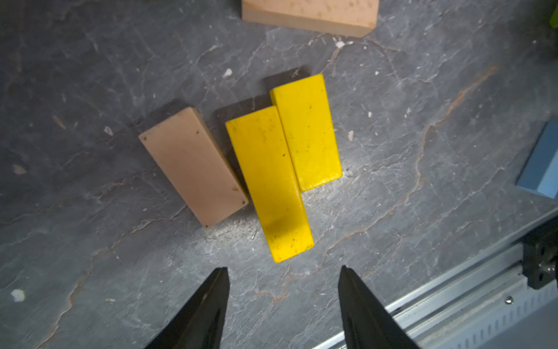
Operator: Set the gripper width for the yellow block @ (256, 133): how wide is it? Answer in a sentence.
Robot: It's about 2.8 centimetres across.
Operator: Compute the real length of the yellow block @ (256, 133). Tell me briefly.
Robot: Maybe 8.6 centimetres.
